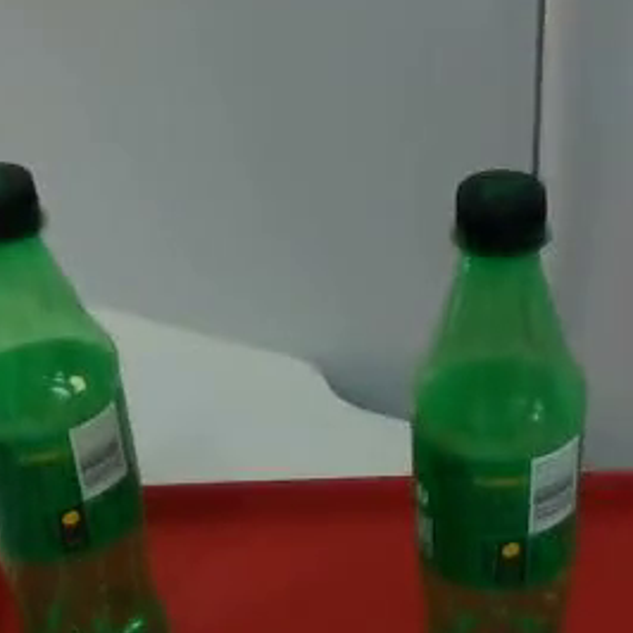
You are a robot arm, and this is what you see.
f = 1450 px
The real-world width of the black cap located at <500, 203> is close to 1.1 inches.
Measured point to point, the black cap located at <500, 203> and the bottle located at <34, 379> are 6.9 inches apart.
